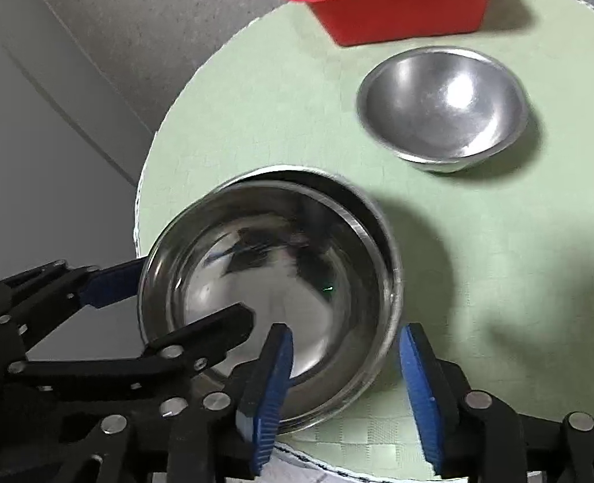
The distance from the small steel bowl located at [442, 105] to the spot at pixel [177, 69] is 124.8 centimeters.
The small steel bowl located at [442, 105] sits 23.3 centimeters from the camera.
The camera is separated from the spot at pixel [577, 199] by 17.8 centimeters.
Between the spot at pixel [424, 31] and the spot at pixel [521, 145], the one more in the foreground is the spot at pixel [521, 145].
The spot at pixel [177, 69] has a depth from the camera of 119.6 centimeters.
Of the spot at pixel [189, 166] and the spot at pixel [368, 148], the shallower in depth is the spot at pixel [368, 148].
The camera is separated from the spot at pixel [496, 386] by 15.6 centimeters.
